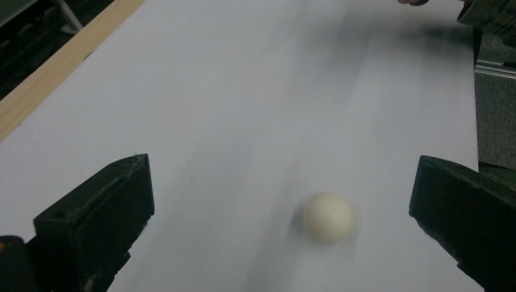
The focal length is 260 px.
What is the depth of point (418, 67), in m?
0.32
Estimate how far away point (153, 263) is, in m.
0.22
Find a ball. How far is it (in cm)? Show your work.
Position in the image: (329, 215)
Edge pixels: (303, 217), (353, 217)
Span in the image = 353 − 303 = 50 px
True span ≈ 3.8 cm
Depth = focal length × true span / span in the image = 260 × 3.8 / 50 = 19.8 cm
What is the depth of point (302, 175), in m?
0.26
